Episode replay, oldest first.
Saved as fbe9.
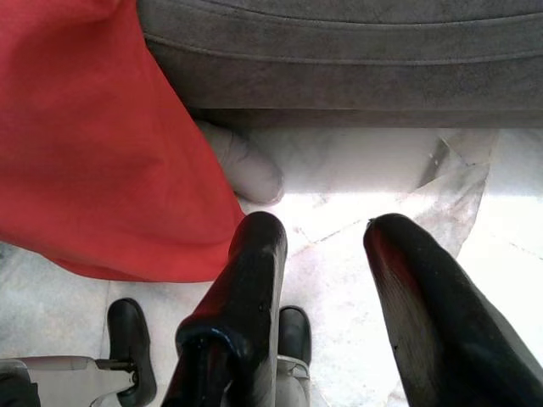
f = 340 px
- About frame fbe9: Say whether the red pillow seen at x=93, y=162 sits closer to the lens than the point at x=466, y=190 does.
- Yep
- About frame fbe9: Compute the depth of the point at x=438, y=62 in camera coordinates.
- 31.2 cm
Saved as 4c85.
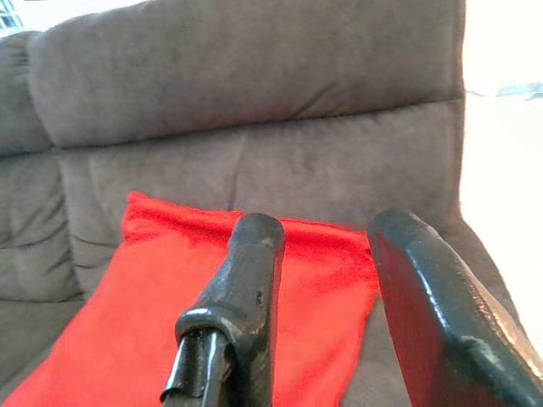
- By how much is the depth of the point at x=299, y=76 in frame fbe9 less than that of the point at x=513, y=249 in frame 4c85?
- 11.4 cm
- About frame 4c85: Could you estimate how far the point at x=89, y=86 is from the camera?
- 52.5 cm
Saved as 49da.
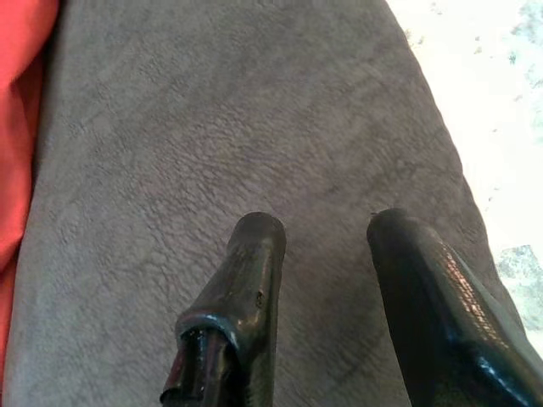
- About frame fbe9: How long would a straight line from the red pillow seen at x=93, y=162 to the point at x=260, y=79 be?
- 18.6 cm
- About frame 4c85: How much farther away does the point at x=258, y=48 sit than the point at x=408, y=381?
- 34.5 cm
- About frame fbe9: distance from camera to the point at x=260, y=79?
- 34.3 cm
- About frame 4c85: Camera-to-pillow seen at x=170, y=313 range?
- 41.1 cm
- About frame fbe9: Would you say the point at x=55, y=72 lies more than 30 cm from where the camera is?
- Nope
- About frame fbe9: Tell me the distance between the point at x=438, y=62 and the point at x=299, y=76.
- 12.7 cm
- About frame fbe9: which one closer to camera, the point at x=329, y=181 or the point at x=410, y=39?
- The point at x=410, y=39
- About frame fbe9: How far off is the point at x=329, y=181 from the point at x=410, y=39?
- 37.4 cm
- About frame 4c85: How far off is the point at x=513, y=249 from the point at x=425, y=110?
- 22.2 cm
